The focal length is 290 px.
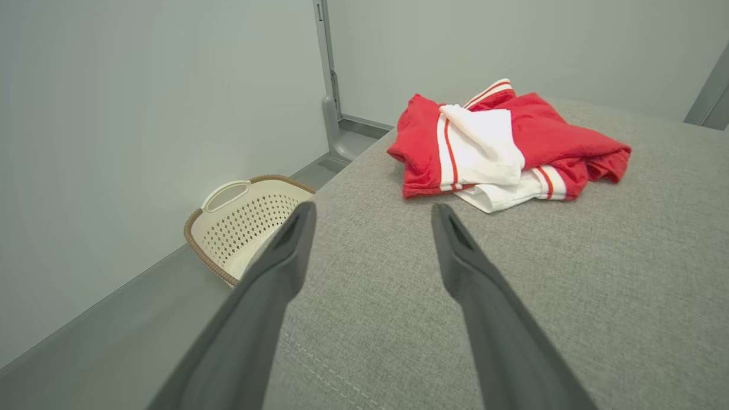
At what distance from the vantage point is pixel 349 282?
21.4 centimetres

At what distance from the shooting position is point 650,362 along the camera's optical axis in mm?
153

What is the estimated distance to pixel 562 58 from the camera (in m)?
0.626

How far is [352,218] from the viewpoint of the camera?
25.7 cm

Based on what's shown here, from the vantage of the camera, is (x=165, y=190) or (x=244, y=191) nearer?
(x=165, y=190)

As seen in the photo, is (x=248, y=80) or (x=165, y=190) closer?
(x=165, y=190)

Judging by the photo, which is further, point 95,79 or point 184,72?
point 184,72

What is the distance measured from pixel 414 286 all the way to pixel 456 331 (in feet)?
0.126

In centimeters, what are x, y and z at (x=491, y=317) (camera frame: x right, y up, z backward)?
(2.9, -2.6, -6.7)

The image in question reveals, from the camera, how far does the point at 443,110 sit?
1.034 ft

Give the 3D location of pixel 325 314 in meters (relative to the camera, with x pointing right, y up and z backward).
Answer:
(-0.027, -0.075, -0.201)

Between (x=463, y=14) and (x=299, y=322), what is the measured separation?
2.575ft

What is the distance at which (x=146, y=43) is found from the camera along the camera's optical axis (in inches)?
16.69

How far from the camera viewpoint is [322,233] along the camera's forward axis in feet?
0.823

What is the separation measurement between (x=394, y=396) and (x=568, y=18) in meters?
0.772

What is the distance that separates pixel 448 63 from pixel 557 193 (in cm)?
65.8

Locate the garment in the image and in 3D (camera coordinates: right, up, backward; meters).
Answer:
(507, 141), at (0.131, 0.058, -0.263)

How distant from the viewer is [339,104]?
106.9 cm
